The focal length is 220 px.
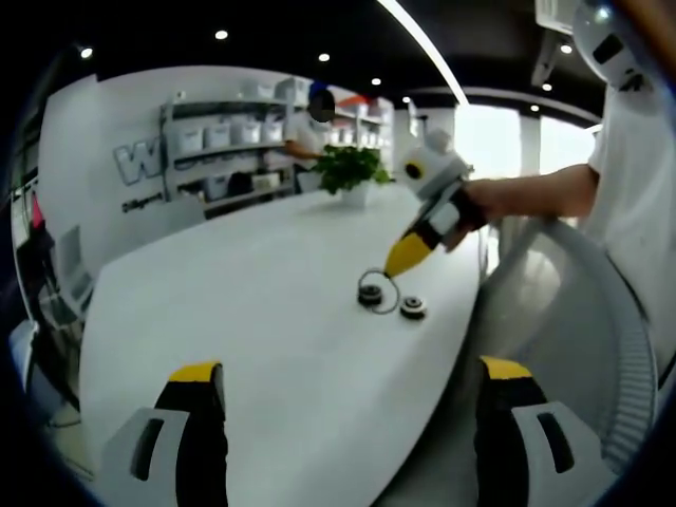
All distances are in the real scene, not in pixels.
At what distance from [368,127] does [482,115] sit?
287.0cm

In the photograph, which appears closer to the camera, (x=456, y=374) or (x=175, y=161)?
(x=456, y=374)

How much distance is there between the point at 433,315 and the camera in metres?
0.329

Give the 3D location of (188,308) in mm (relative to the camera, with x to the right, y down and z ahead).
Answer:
(-302, 95, 349)

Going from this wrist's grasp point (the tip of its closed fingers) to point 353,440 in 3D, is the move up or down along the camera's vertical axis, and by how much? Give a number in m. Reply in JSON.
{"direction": "down", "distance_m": 0.114}

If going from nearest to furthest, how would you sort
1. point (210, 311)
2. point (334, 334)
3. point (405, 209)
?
point (334, 334)
point (210, 311)
point (405, 209)

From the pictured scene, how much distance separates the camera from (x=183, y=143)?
1.405 m

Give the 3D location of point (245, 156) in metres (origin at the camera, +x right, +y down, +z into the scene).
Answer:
(-1.318, -1.357, 2.539)

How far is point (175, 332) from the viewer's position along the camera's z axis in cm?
28.8

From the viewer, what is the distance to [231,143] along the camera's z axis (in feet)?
6.244

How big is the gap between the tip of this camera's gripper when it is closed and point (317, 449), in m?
0.129

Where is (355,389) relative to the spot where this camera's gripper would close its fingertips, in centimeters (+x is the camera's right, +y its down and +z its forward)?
(0.7, 8.5, 10.5)

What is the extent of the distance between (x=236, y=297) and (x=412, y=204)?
0.945 m

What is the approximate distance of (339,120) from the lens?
3.268m

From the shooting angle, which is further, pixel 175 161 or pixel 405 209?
pixel 175 161

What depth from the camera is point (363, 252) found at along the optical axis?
0.557m

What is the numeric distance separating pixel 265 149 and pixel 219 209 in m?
0.987

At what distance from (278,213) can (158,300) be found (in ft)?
2.327

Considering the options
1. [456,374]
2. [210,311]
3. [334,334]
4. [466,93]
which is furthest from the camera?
[466,93]

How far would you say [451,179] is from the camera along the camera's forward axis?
9.03 inches

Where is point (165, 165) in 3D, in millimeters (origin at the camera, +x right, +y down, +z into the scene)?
(-1942, -1018, 1682)

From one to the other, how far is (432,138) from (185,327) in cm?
46.6

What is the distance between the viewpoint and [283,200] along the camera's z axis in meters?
1.332

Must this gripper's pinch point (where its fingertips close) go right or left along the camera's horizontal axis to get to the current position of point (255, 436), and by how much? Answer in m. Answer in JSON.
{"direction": "left", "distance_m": 0.094}

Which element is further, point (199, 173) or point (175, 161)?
point (199, 173)

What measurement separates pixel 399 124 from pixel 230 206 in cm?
444.9

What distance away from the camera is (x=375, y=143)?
13.452 feet
